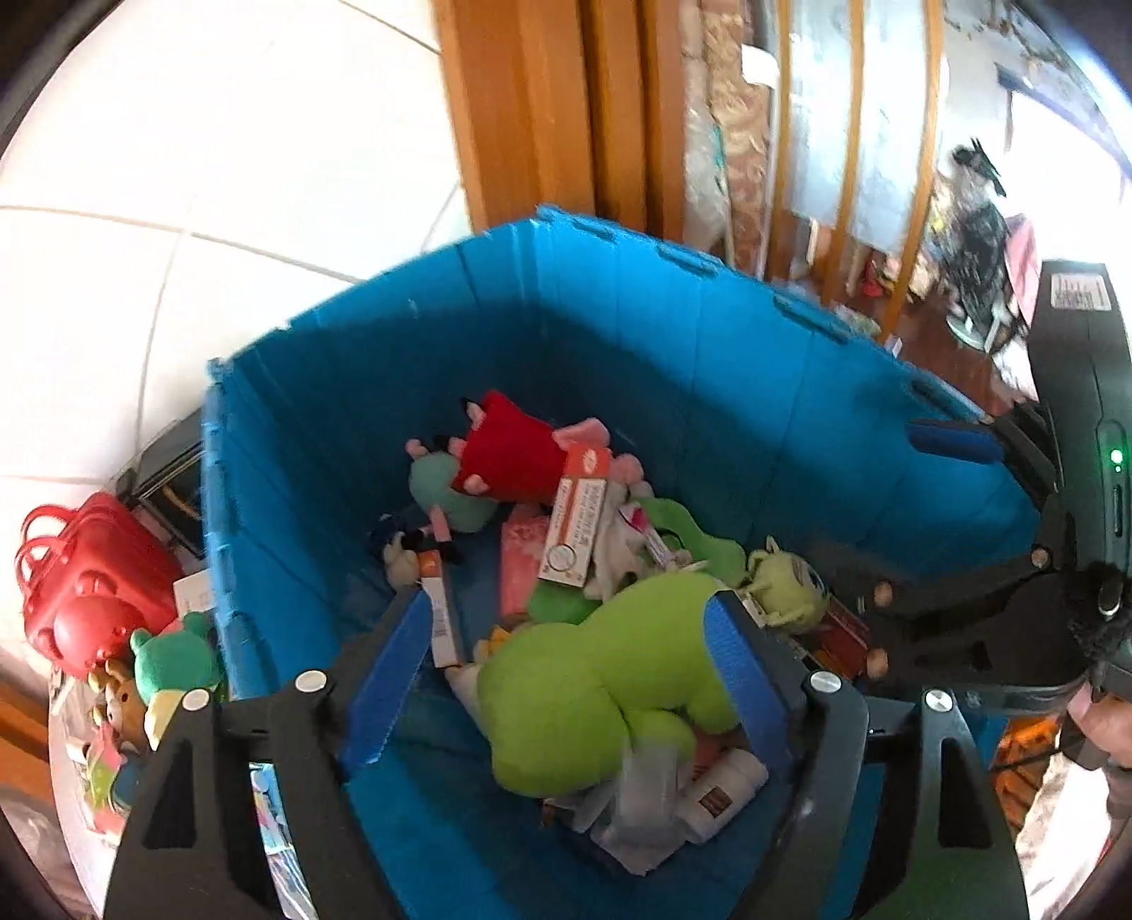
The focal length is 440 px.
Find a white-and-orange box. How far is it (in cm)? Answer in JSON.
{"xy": [577, 524], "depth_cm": 39.4}
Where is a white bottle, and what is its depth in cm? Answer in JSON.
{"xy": [722, 786], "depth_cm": 24.6}
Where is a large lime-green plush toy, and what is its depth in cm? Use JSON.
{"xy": [595, 673], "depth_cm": 25.2}
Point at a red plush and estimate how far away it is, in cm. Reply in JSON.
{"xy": [506, 453], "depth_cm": 40.9}
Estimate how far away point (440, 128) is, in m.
0.53
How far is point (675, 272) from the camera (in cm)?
33.3
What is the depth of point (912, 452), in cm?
22.9
